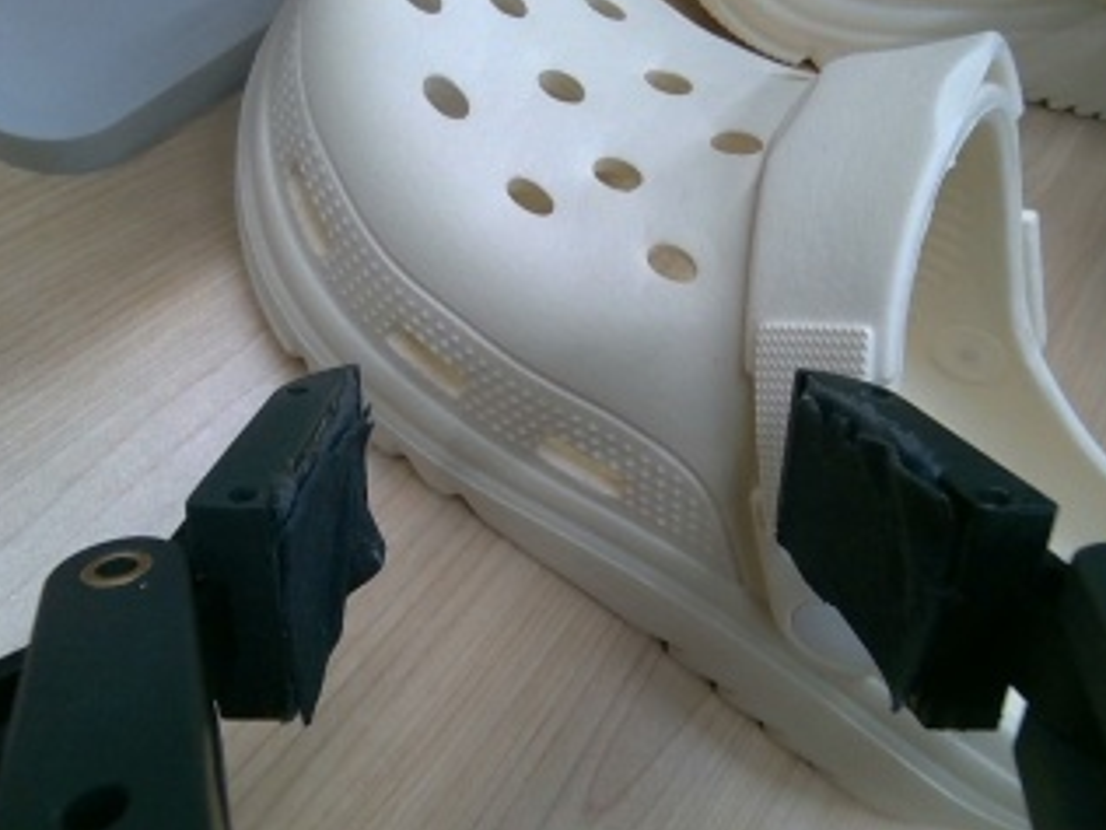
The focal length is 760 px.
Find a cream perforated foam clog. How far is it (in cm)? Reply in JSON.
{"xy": [589, 222], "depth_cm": 12.0}
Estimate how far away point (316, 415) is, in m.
0.089
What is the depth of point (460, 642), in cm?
16.4
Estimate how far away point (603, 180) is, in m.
0.134
